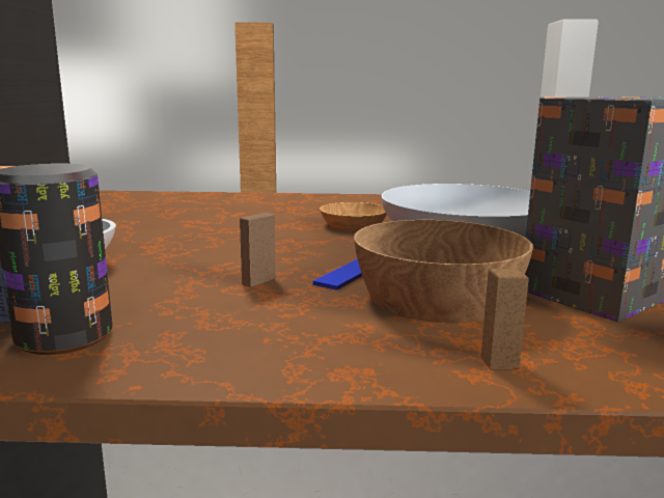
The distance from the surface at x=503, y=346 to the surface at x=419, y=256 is 20.2 cm.
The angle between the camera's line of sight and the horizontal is 16 deg.
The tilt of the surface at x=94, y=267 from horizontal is 90 deg.
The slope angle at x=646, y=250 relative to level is 90 deg.
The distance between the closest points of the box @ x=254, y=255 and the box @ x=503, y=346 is 22.3 cm.
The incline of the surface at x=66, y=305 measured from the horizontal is 90 deg.
